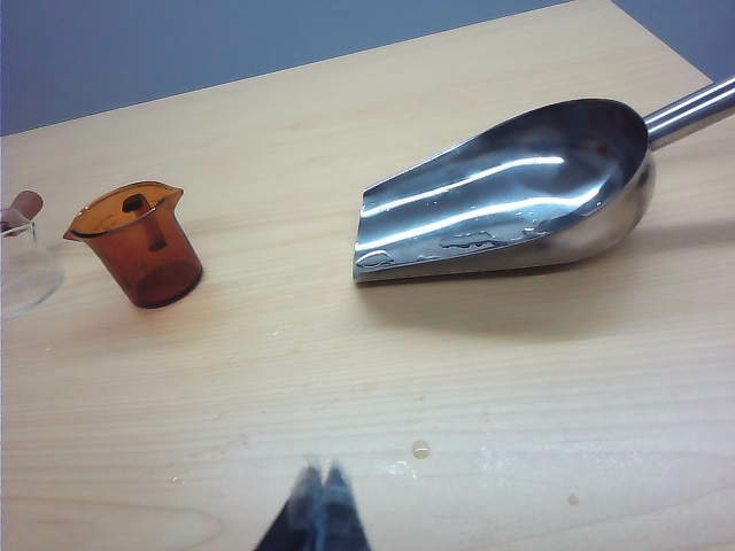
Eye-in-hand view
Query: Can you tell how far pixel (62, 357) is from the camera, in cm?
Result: 31.7
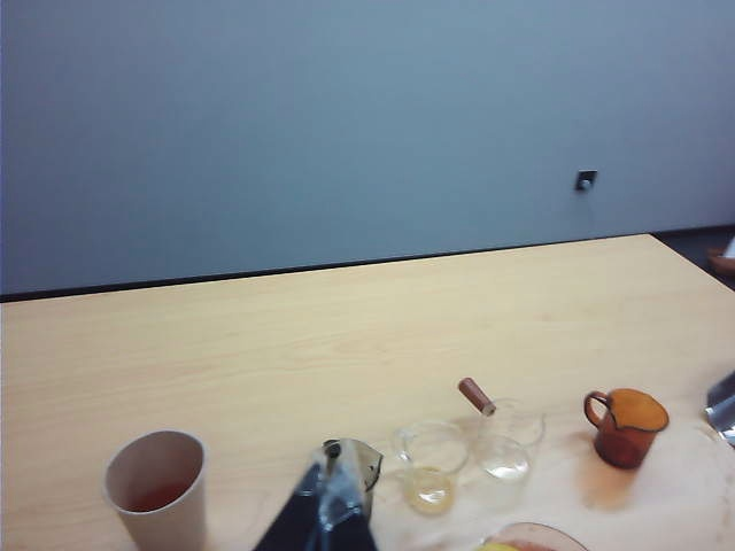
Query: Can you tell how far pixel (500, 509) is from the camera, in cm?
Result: 48.8
